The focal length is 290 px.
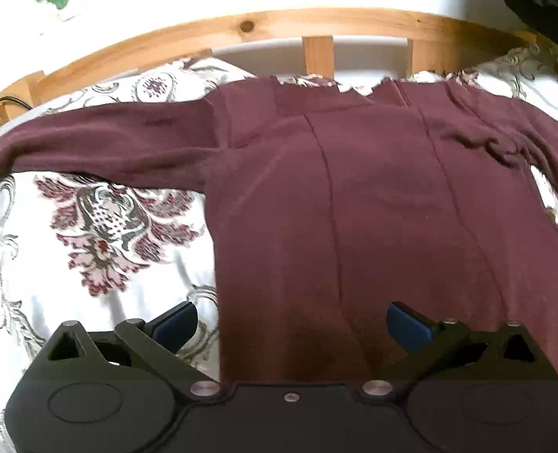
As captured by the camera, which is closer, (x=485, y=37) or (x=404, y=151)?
(x=404, y=151)

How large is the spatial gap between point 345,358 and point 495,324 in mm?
112

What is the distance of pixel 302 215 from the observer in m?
0.240

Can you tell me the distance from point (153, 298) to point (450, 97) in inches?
17.46

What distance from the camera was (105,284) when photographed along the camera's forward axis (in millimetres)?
193

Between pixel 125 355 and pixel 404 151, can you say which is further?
pixel 404 151

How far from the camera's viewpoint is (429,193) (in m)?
0.246

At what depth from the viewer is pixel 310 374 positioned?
15.1cm

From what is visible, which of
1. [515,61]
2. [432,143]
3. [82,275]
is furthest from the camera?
[515,61]

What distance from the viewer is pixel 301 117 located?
346 mm

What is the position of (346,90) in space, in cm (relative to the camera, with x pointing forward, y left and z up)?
(37.9, -9.4, 19.4)

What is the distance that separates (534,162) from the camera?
9.78 inches

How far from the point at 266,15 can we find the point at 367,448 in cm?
47.5

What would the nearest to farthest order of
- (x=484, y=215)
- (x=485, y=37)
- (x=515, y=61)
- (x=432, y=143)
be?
(x=484, y=215)
(x=432, y=143)
(x=515, y=61)
(x=485, y=37)

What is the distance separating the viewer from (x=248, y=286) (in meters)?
0.201

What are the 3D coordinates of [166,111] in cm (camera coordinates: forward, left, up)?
(28.2, 12.2, 12.3)

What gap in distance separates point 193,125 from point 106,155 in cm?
10.2

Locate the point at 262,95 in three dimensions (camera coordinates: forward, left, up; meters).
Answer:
(0.368, 0.024, 0.177)

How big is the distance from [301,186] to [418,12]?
40.2 centimetres

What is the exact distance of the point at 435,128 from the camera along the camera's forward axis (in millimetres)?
278

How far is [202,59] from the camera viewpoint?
0.380 m

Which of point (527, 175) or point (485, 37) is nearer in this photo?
point (527, 175)

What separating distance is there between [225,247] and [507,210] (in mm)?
262
